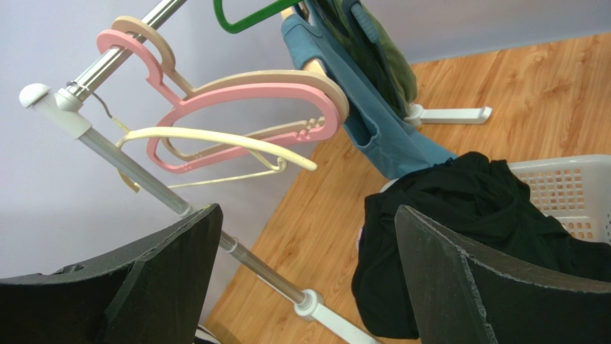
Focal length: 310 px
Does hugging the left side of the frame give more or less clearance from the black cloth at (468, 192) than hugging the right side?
More.

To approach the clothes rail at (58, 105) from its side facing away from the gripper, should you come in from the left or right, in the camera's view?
Left.

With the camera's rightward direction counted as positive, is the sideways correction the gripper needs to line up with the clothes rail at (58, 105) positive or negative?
Negative.

